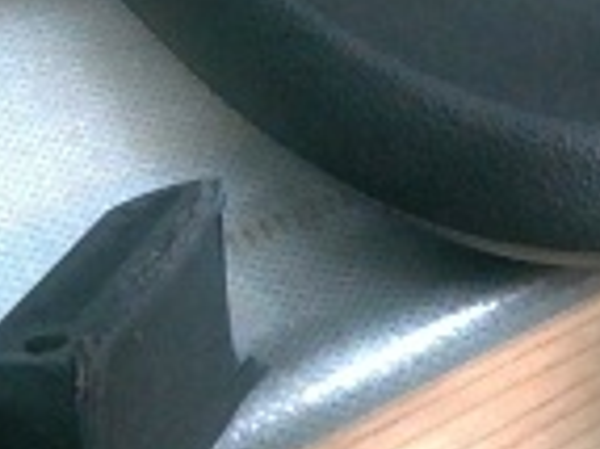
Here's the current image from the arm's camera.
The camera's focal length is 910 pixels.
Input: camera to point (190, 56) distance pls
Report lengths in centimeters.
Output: 9.5
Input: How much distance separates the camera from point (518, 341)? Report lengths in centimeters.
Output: 11.4
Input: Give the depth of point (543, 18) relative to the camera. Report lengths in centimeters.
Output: 9.3
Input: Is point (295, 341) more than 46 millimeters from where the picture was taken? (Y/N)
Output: Y.
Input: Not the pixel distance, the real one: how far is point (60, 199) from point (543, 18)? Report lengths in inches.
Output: 2.7
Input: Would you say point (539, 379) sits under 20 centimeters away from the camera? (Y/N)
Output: Y.
